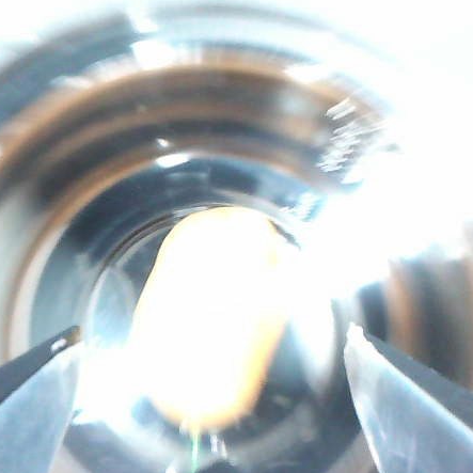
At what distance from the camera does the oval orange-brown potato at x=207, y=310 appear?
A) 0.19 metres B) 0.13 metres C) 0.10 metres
A
